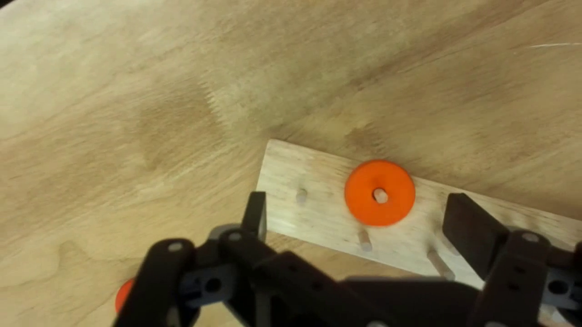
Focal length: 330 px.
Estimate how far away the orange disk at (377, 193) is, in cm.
18.4
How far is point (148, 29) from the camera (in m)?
0.205
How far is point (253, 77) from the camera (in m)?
0.201
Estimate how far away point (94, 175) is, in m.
0.220
